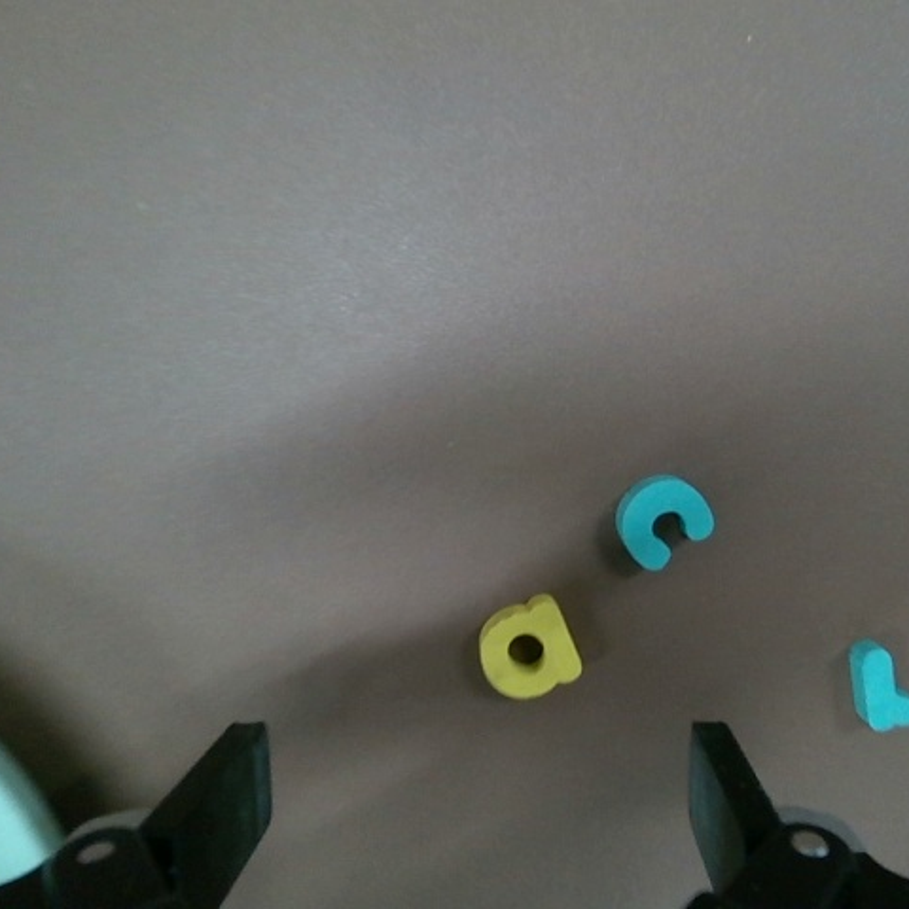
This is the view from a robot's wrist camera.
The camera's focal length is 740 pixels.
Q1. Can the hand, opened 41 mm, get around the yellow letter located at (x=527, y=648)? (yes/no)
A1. yes

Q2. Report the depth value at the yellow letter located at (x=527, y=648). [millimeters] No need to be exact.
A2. 203 mm

